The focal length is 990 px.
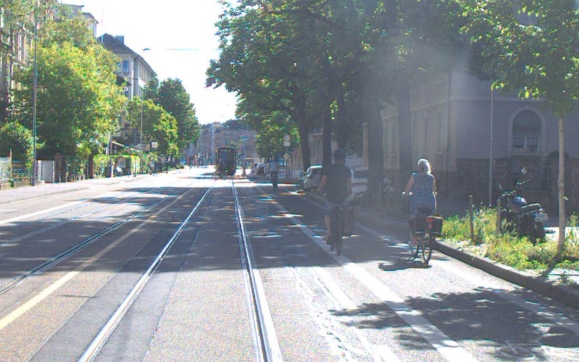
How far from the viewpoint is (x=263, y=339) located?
29.0 ft

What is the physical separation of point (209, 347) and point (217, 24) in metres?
44.4

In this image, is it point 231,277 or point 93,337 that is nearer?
point 93,337

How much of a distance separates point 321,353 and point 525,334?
2457 millimetres

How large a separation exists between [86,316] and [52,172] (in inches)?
2087

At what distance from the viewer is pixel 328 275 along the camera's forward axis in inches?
547

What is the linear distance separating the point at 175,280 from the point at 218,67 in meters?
51.8

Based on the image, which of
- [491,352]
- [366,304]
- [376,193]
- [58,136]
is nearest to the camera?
[491,352]

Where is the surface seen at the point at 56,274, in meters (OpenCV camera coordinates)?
(-3.16, 1.21, 13.33)

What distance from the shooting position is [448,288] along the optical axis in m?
13.1

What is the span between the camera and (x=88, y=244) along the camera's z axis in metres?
18.6

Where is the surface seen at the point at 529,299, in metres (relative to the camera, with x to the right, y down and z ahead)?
(2.93, 1.39, 12.26)

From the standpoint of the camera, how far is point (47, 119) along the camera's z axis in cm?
6415

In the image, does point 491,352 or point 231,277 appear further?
point 231,277

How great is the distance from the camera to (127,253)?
54.5 feet

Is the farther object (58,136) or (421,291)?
(58,136)

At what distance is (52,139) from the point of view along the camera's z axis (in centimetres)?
6482

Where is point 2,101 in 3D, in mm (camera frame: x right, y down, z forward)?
(-19831, -5204, 67604)

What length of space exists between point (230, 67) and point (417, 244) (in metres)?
46.7

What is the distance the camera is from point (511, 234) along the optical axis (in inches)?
706

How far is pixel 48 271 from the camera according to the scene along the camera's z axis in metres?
13.8

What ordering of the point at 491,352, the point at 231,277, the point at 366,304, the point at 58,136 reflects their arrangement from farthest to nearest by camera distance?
the point at 58,136 → the point at 231,277 → the point at 366,304 → the point at 491,352

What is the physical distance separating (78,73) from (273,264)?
51.9m
